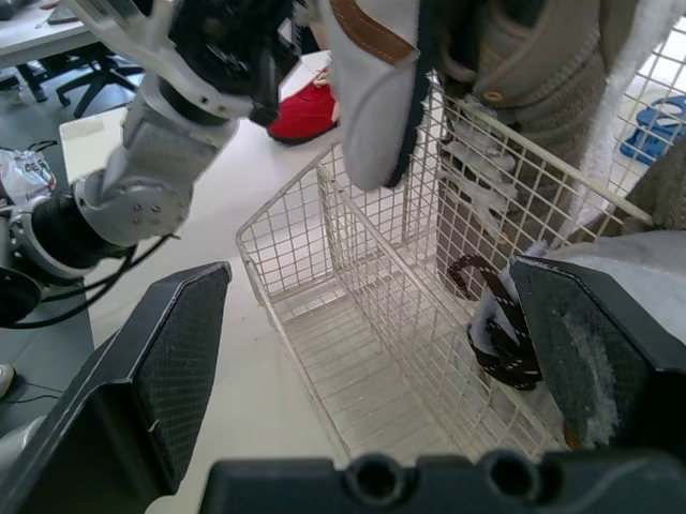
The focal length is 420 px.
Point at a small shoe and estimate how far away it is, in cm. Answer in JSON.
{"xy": [382, 40], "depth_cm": 16.5}
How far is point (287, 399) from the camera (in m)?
0.313
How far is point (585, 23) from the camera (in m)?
0.160
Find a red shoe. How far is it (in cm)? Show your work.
Pixel: (308, 117)
Edge pixels: (293, 95), (323, 133)
Size in the image = √((323 − 293)² + (133 − 95)²) = 48 px
Actual size ≈ 6.4 cm
Distance = focal length × actual size ÷ size in the image = 420 × 6.4 ÷ 48 = 56.0 cm
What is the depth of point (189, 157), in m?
0.259
